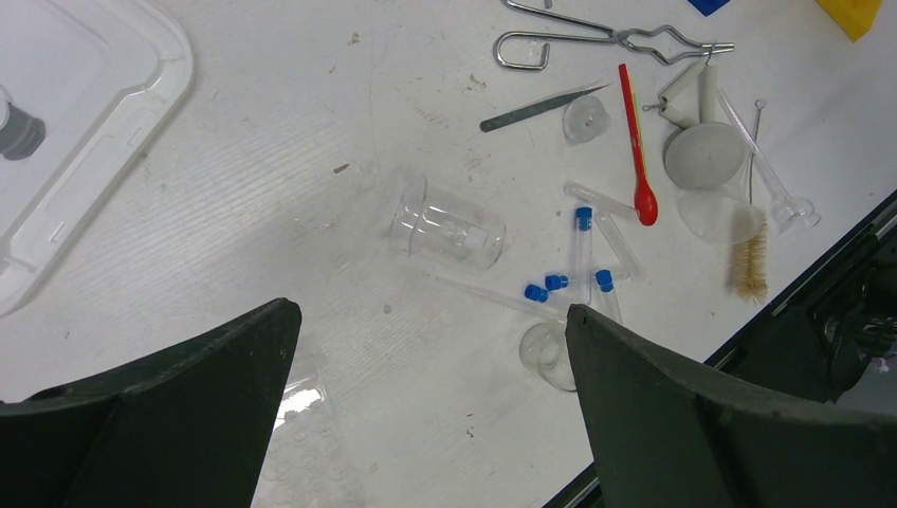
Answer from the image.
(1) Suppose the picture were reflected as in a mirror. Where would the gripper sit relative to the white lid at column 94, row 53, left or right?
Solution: left
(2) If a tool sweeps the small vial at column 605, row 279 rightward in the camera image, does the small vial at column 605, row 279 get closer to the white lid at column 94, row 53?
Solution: no
